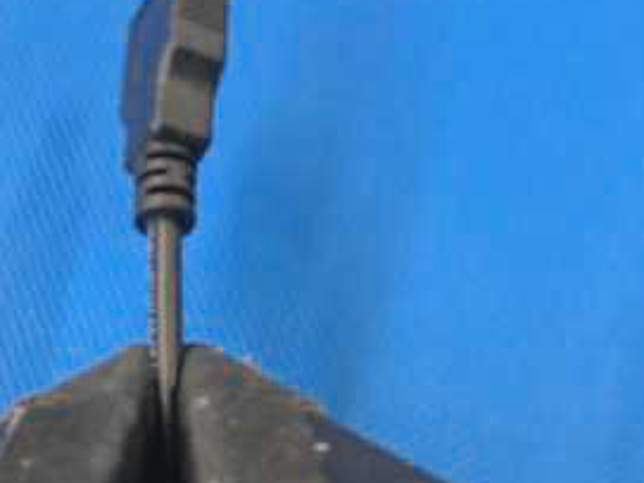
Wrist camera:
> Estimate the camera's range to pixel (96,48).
Somewhere near 8.4 inches.
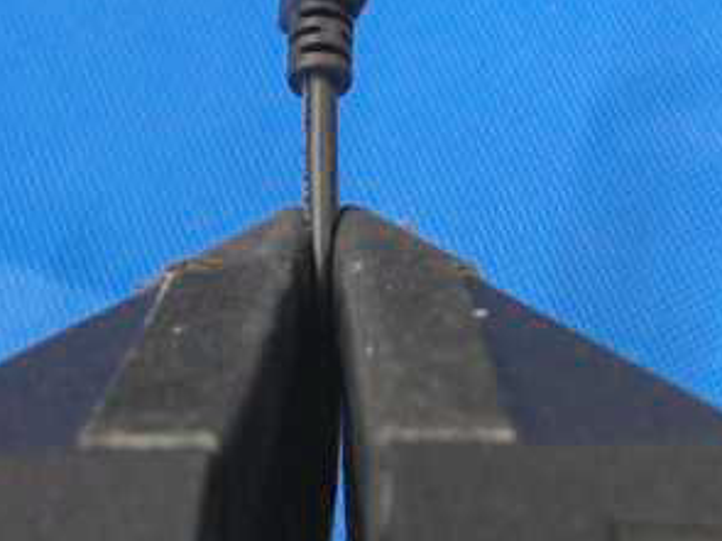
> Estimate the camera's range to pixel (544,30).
Somewhere near 10.1 inches.
